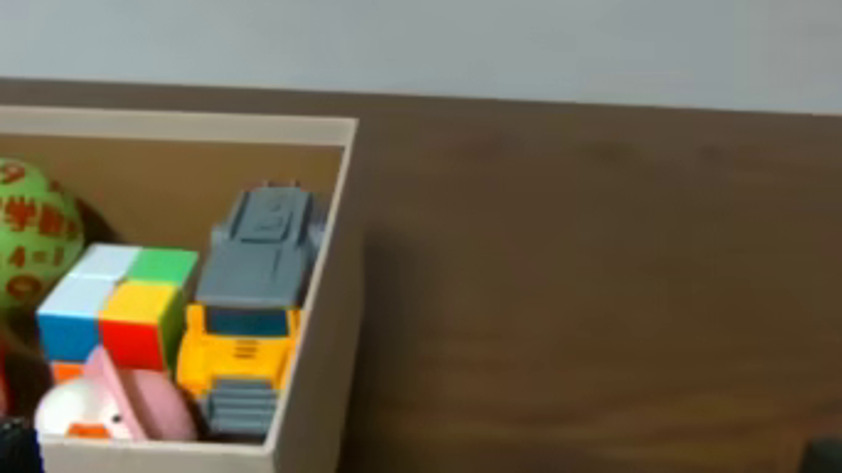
how wide would u say the cube at 70,309 is
Use centimetres.
Answer: 2.4 centimeters
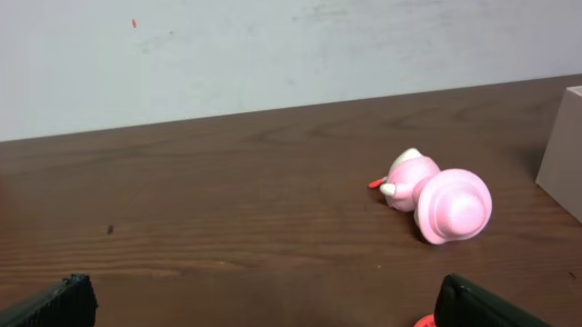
how wide would u say the pink toy at 448,197 is
Use centimetres.
Answer: 5.7 centimeters
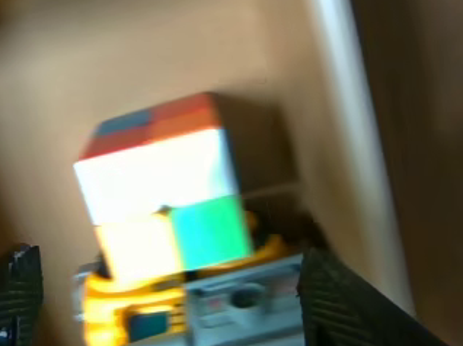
how wide would u say the colourful puzzle cube at 153,167 is
Use centimetres.
Answer: 5.3 centimeters
